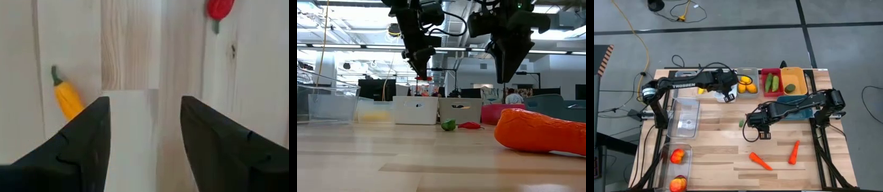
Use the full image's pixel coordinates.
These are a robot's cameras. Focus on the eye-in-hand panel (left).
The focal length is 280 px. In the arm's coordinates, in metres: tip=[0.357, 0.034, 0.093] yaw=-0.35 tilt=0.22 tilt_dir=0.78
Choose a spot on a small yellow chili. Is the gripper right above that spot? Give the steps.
Small yellow chili: pixel (67, 97)
Where the gripper would land: (121, 67)
Error right in the picture ≈ -0.039 m
Error up in the picture ≈ -0.019 m
Picture right, in the arm's axes = (cos(yaw), sin(yaw)) = (cos(-0.35), sin(-0.35)) = (0.939, -0.343)
Picture up, in the arm's axes = (-sin(yaw), cos(yaw)) = (0.343, 0.939)
Move = error right × picture right + error up × picture up = -0.039 × (0.939, -0.343) + (-0.019) × (0.343, 0.939) = (-0.043, -0.004) m
Target = tip + move = (0.357, 0.034) + (-0.043, -0.004) = (0.314, 0.030) m
Length of the move = √((-0.043)² + (-0.004)²) = 0.043 m
Lined up (within 0.02 m)? 0.043 ≥ 0.02, so no
